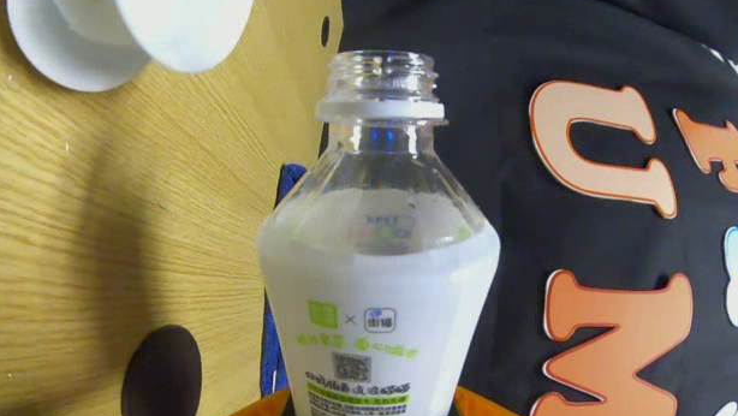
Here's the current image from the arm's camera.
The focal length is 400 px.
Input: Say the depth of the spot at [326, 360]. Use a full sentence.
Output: The spot at [326, 360] sits 8.0 cm from the camera.
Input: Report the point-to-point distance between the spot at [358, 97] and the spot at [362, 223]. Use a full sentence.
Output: The actual distance between the spot at [358, 97] and the spot at [362, 223] is close to 3.0 cm.
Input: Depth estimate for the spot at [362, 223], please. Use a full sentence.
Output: The spot at [362, 223] lies at roughly 7.6 cm from the camera.
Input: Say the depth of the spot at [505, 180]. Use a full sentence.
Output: The distance from the camera to the spot at [505, 180] is 56.8 cm.
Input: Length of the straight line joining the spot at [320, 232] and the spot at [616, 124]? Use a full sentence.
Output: Going straight from the spot at [320, 232] to the spot at [616, 124] covers 74.1 cm.
